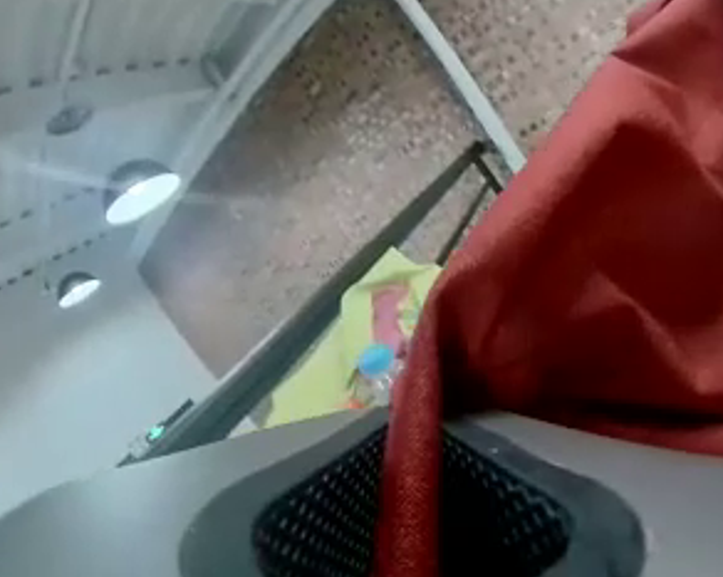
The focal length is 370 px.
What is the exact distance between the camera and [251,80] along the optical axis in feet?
9.077

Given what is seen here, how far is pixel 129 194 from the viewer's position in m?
1.983

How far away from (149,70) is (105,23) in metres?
0.697

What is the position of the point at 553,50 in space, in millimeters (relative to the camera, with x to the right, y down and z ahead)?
(1105, -1354, 1702)

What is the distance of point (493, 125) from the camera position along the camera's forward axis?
2.012 m

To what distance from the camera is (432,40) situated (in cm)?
187.7

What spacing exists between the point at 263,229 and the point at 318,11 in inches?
82.87

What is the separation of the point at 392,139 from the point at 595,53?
146.8cm

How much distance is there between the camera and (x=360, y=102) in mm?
2469

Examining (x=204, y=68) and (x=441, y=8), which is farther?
(x=204, y=68)

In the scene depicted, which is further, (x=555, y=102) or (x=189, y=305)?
(x=189, y=305)

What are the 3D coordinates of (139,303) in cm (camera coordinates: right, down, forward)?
(-339.1, 32.2, 549.9)

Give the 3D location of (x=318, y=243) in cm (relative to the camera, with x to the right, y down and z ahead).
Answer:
(-39.9, -39.9, 341.2)

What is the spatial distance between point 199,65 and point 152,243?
297.6 cm

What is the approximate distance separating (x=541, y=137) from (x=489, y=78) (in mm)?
504

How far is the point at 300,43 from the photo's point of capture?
2.424m

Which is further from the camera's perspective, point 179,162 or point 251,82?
point 179,162

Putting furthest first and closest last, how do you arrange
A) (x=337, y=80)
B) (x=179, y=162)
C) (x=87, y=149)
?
(x=179, y=162) > (x=87, y=149) > (x=337, y=80)

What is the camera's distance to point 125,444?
15.537 ft

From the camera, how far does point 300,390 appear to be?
2.035 ft

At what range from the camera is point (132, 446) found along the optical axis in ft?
15.739

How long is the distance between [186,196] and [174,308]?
225.1 centimetres

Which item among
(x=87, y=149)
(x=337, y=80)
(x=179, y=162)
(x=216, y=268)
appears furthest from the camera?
(x=216, y=268)
